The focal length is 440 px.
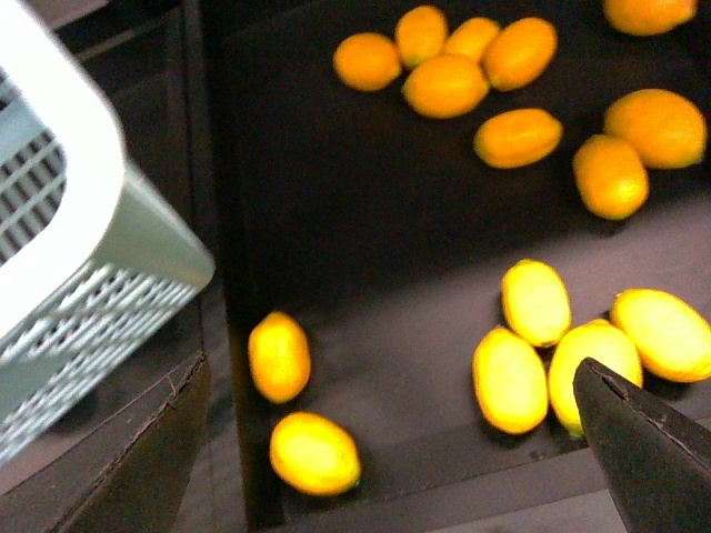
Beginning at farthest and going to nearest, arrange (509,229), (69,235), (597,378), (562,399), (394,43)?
(394,43), (509,229), (562,399), (69,235), (597,378)

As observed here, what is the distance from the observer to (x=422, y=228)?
46.8cm

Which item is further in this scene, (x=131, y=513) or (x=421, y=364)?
(x=421, y=364)

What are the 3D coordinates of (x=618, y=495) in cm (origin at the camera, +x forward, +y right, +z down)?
(8.6, 5.2, 4.4)

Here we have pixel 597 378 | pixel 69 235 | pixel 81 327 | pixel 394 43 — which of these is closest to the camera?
pixel 597 378

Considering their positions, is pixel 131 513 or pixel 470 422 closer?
pixel 131 513

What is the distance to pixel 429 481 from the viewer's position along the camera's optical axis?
35.9 centimetres

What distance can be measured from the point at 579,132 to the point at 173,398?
0.498 m

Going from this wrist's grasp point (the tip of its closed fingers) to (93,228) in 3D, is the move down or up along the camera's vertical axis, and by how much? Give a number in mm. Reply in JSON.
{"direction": "up", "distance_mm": 37}

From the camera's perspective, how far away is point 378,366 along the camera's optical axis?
41.2 centimetres

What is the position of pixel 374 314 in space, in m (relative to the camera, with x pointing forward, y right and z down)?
(0.438, 0.019, 0.042)

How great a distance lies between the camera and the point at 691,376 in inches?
12.64

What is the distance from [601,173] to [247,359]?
369 mm

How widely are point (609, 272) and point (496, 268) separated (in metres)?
0.098

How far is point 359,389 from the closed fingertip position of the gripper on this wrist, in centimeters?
31.7

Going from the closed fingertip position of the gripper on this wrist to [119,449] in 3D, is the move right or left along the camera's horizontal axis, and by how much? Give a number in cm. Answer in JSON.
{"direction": "left", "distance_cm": 4.5}

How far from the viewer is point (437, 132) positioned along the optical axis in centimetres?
51.4

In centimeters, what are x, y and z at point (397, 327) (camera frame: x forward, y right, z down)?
(42.7, 4.0, 5.3)

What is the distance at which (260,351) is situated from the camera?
0.405 meters

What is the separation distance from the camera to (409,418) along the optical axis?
38.4 centimetres

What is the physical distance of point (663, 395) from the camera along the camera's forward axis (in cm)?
34.4

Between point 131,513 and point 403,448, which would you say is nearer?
point 131,513

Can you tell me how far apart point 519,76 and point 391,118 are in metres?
0.150

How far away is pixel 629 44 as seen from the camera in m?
0.493

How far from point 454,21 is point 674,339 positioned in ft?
1.520

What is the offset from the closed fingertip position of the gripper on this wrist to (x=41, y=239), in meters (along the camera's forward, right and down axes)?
(0.049, -0.115, -0.034)

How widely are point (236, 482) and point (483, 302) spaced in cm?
26.5
